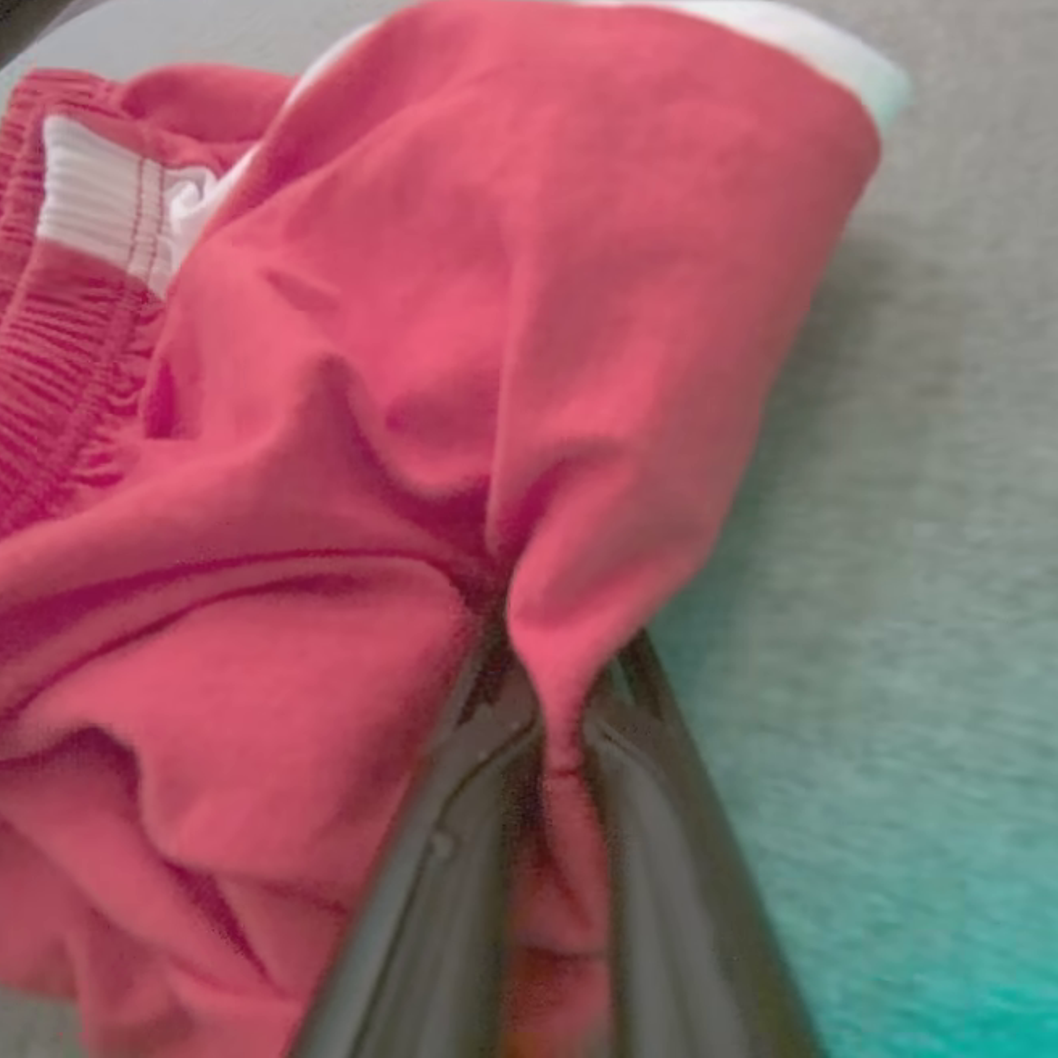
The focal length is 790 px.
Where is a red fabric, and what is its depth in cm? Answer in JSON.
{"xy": [293, 430], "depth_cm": 8.7}
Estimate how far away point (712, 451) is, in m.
0.081
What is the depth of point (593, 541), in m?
0.078
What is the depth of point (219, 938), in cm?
8.6
